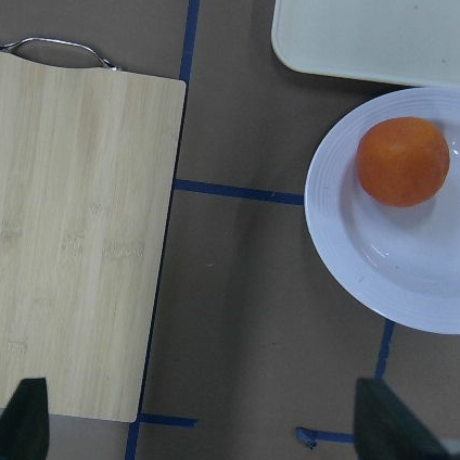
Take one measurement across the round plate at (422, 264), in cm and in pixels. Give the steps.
Real size ≈ 22.1 cm
Opposite edges: (403, 90), (403, 323)
Size in pixels = 323 - 90 = 233 px
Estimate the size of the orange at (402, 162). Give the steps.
Real size ≈ 7.7 cm
Opposite edges: (357, 162), (448, 162)
Size in pixels = 448 - 357 = 91 px
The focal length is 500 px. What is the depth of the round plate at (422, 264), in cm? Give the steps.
Distance = focal length * real size / size in pixels = 500 * 22.1 / 233 = 47.4 cm
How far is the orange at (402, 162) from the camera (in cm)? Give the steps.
Distance = focal length * real size / size in pixels = 500 * 7.7 / 91 = 42.3 cm
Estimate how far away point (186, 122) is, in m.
0.474
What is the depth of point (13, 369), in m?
0.487
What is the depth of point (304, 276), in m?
0.498
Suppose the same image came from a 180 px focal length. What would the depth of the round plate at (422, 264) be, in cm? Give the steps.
Distance = focal length * real size / size in pixels = 180 * 22.1 / 233 = 17.1 cm
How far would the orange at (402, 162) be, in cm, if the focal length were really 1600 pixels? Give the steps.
Distance = focal length * real size / size in pixels = 1600 * 7.7 / 91 = 135.4 cm
